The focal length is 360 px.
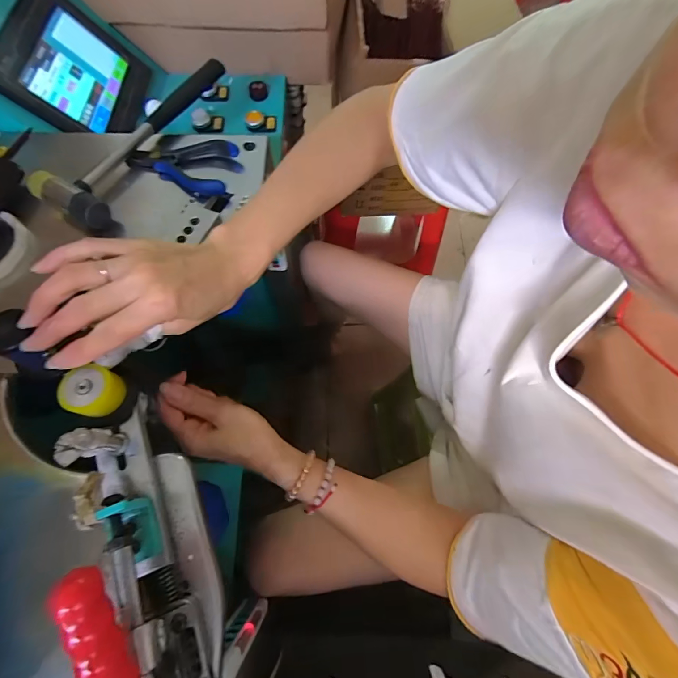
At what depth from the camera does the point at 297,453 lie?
0.368m

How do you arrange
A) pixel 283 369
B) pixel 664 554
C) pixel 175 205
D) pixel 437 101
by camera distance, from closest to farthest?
pixel 664 554 → pixel 437 101 → pixel 175 205 → pixel 283 369

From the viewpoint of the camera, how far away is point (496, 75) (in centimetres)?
23.9

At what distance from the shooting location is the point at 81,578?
177 millimetres

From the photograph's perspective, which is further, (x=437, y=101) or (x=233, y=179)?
(x=233, y=179)

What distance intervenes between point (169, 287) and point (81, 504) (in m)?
0.148

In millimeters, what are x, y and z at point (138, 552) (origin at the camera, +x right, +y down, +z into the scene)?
(-134, 143, 239)

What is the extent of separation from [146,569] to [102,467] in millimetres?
79

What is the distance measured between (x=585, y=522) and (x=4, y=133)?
0.666m

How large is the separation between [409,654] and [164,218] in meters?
0.839

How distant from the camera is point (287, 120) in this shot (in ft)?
2.174

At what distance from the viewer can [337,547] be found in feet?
1.398

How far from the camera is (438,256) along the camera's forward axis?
98.9 cm

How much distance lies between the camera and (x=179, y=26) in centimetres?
51.5

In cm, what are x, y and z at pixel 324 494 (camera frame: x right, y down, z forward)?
(-1.4, 15.0, 34.3)

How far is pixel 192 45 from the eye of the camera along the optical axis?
1.782 feet

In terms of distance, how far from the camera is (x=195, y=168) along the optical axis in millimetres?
403

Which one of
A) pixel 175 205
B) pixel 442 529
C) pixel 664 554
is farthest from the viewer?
pixel 175 205

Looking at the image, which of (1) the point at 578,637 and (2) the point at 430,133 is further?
(2) the point at 430,133

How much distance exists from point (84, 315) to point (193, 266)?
3.12 inches

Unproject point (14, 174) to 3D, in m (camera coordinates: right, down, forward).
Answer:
(-0.333, -0.169, 0.365)

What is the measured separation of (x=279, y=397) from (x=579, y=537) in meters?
0.886
